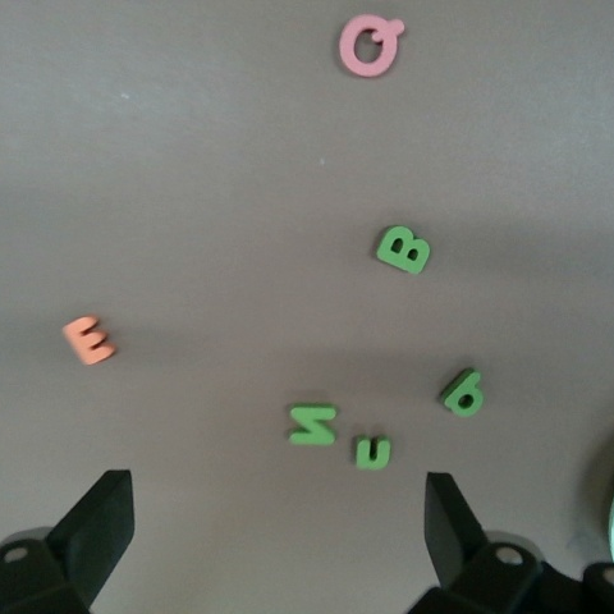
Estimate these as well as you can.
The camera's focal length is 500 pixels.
Input: How far forward is the green letter at (401, 250), measured from the fingertips along where the gripper points? [m] Leave out the unit.
Output: 0.164
Input: how far up or down should you move the gripper, in its own frame, to line up on the green letter at (401, 250)? [m] Leave out the unit. Count down as positive.
Output: -0.088
Input: Which way should the end effector shift to line up with the green letter at (401, 250), left or right?
Output: right
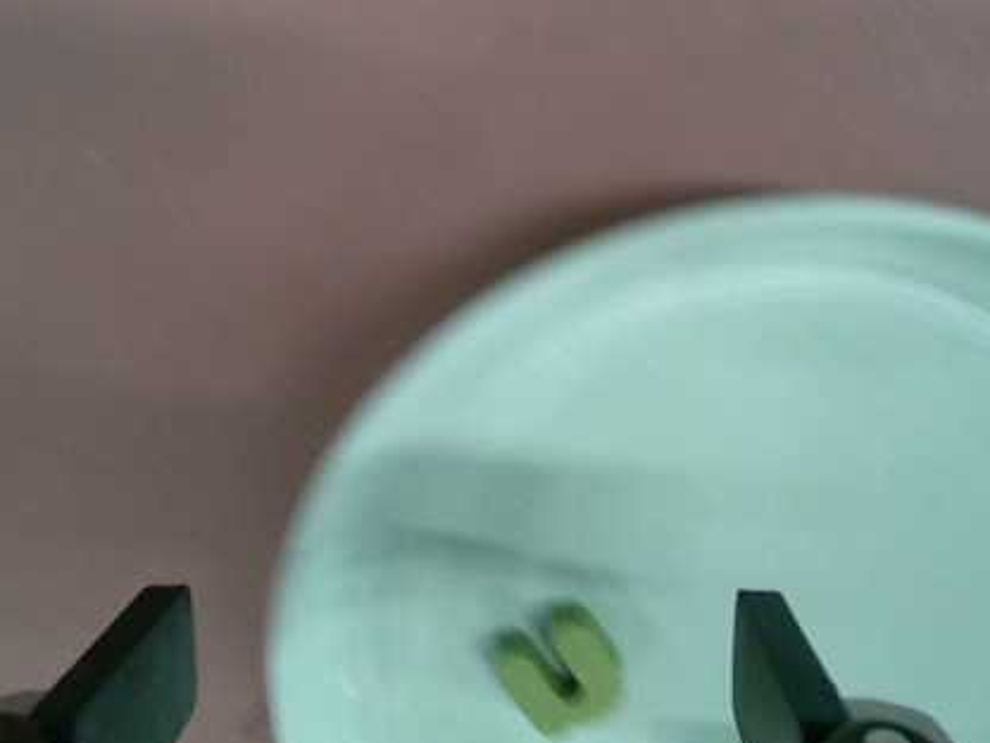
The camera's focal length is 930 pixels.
Input: How far forward is the pale green plate at (919, 420), measured from the fingertips along where the gripper points? [m] Leave out the unit.
Output: 0.022
Input: how far up or down should you move the gripper, in its own frame, to line up on the pale green plate at (919, 420)? [m] Leave out the unit. Use signs: + is down.
Output: -0.035
Input: Which way should the end effector shift to line up with the pale green plate at (919, 420), left or right?
Output: right
